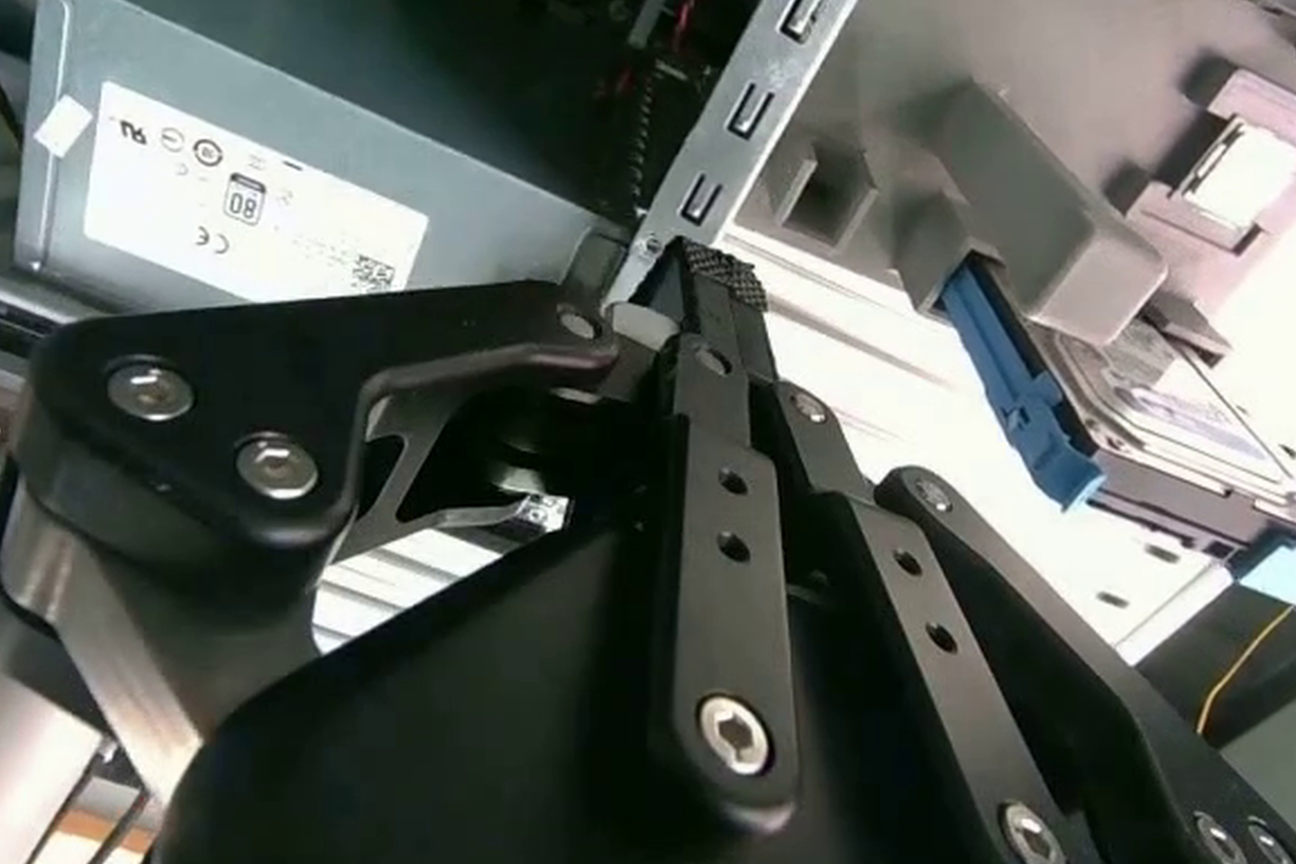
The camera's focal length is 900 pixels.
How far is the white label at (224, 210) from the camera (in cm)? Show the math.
True span ~ 7.7 cm
Edge pixels: (94, 158), (404, 282)
Span in pixels = sqrt((404 - 94)**2 + (282 - 158)**2) = 334 px
Depth = focal length * true span / span in pixels = 900 * 7.7 / 334 = 20.7 cm
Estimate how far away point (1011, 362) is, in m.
0.291
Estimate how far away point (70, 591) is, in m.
0.072
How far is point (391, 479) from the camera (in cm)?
9.4
